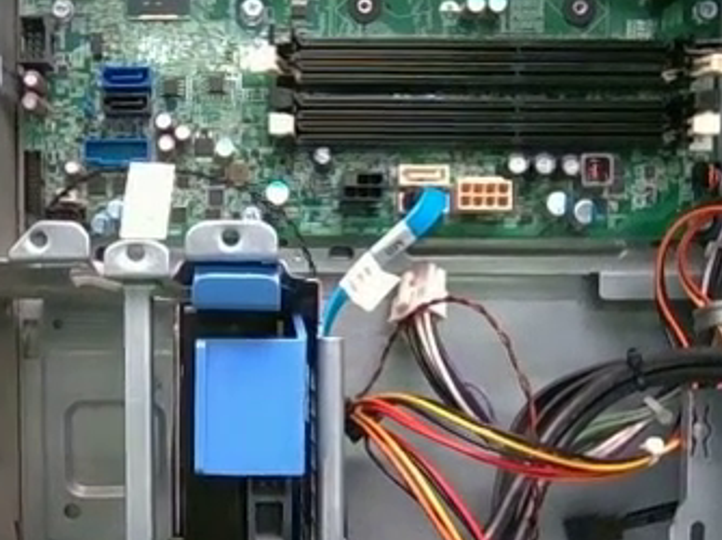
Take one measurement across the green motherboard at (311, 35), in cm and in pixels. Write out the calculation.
Physical span ≈ 24.1 cm
Edges: (20, 35), (716, 35)
Span in pixels = 716 − 20 = 696 px
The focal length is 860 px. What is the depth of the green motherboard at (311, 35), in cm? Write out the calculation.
Distance = focal length × physical span / span in pixels = 860 × 24.1 / 696 = 29.8 cm
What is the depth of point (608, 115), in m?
0.29
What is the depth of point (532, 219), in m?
0.30
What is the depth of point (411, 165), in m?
0.29
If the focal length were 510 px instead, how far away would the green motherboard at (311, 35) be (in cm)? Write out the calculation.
Distance = focal length × physical span / span in pixels = 510 × 24.1 / 696 = 17.7 cm
